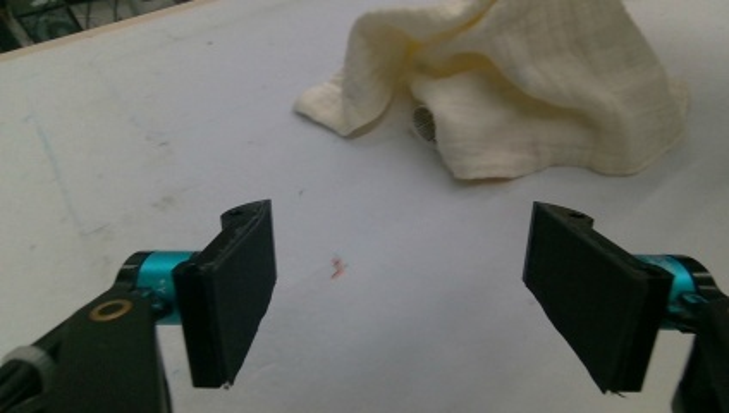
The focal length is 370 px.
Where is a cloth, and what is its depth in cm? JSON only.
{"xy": [532, 95], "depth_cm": 21.1}
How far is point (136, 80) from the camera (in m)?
0.300
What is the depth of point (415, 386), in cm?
14.3
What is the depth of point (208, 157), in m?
0.234
